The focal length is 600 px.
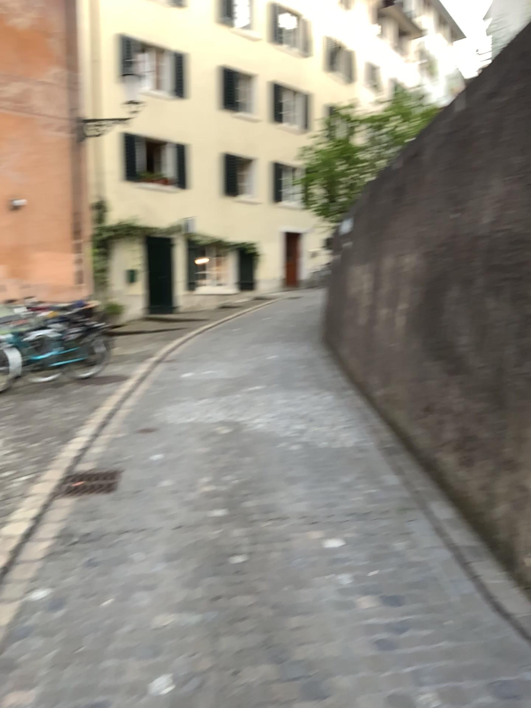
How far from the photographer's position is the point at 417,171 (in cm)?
491

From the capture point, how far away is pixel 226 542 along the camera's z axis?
129 inches

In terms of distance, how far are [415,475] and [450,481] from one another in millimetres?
562

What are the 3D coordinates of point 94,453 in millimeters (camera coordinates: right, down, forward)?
(-1416, 834, 4883)

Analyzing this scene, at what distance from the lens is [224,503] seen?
381cm

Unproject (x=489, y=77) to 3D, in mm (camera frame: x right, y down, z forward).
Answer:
(1322, -1628, 3529)

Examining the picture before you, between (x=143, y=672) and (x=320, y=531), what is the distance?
140 cm

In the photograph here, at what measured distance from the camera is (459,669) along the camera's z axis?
7.34 ft

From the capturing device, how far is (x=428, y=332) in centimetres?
423

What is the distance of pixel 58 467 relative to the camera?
4570 millimetres

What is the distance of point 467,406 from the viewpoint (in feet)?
11.3

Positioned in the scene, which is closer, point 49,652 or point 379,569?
point 49,652

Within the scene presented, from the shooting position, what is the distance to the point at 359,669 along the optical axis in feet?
7.32

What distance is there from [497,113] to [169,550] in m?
3.02

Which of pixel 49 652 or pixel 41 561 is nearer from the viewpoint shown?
pixel 49 652

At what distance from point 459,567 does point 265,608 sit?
1.00 metres

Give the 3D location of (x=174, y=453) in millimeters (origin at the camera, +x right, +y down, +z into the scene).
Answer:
(-750, 825, 4832)

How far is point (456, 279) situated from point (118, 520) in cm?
255

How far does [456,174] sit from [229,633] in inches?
121

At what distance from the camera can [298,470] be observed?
439 cm
